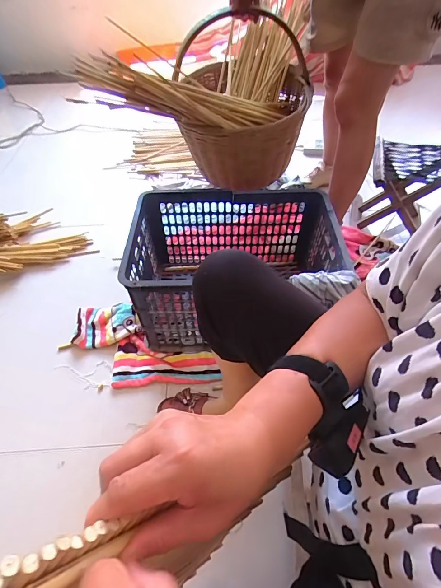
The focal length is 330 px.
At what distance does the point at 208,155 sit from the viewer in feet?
3.035

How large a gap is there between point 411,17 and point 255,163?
0.431 meters

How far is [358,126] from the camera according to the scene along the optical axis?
2.977ft

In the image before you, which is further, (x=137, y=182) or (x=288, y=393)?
(x=137, y=182)

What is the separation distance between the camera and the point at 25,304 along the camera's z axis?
100.5 centimetres

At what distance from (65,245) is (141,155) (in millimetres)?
551

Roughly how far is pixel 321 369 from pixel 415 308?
0.308 feet

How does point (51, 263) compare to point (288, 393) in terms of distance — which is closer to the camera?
point (288, 393)

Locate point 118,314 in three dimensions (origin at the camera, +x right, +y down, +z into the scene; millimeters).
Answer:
(-281, 57, 921)

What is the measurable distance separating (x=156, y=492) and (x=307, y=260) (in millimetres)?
891

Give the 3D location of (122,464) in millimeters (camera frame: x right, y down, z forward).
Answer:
(-60, 105, 206)

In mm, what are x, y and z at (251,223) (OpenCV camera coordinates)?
(90, -203, 962)

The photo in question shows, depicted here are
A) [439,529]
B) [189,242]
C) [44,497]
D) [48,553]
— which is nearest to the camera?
[48,553]

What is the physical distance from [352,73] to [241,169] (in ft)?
1.110

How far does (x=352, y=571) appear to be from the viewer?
0.343m

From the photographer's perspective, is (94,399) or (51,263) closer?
(94,399)

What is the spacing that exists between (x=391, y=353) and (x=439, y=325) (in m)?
0.055

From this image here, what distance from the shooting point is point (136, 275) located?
0.784 metres

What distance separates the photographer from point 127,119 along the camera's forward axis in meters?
1.405

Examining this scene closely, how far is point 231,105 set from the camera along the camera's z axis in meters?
0.841

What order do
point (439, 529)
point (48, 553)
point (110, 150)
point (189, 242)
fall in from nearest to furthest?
point (48, 553)
point (439, 529)
point (189, 242)
point (110, 150)

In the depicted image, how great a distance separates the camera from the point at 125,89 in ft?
2.229

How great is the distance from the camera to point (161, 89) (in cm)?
68.1
